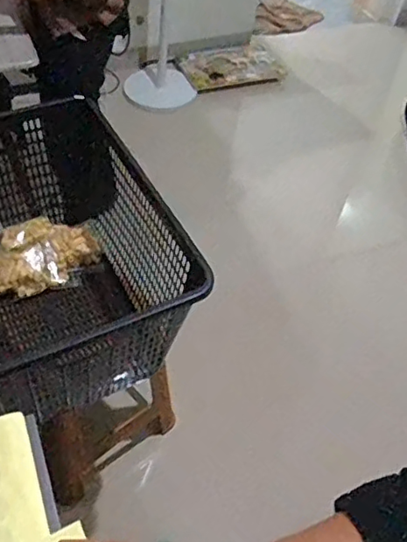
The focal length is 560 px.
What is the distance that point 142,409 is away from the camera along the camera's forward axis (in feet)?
4.717

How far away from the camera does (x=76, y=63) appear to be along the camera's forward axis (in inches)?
52.33

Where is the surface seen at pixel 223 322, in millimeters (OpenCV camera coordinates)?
(70, 186, 2102)

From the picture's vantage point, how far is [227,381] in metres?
2.082

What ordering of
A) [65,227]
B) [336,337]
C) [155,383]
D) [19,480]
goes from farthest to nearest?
[336,337] → [155,383] → [65,227] → [19,480]

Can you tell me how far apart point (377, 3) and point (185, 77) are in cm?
98.2

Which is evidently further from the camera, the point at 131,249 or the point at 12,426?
the point at 131,249

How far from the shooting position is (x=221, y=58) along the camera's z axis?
2.375 m

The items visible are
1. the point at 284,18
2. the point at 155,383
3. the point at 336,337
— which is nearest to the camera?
the point at 155,383

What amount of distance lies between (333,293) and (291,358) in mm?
304

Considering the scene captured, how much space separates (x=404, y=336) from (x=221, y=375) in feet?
2.083

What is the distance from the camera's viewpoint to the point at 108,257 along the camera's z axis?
1.162 metres

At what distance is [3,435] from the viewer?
0.549m

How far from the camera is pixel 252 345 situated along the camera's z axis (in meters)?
2.111

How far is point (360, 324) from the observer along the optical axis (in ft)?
6.532

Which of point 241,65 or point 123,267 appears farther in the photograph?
point 241,65

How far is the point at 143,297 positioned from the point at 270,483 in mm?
1205

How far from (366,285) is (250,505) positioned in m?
0.839

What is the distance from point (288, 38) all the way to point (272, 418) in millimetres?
1644

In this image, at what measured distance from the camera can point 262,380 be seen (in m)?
2.141

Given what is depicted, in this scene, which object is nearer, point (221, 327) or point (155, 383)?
point (155, 383)

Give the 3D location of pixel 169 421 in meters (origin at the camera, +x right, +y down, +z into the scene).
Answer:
(-0.084, 0.357, 1.358)

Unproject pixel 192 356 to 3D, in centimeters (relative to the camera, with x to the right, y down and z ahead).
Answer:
(-4.5, 31.1, 209.0)
